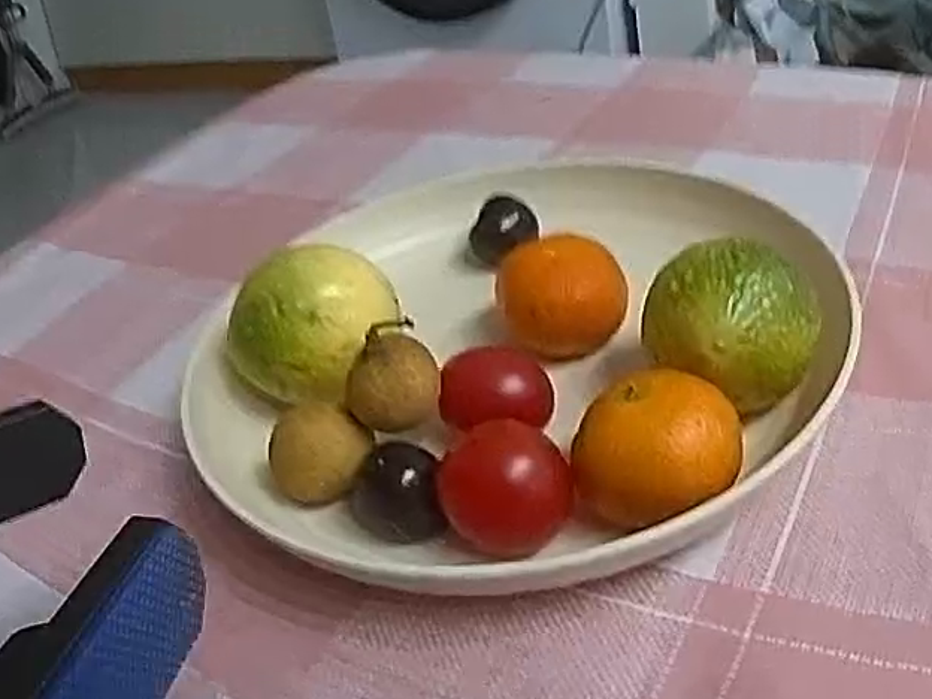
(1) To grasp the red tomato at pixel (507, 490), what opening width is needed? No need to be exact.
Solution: ~3 centimeters
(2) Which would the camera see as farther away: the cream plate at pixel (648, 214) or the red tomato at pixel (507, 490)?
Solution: the cream plate
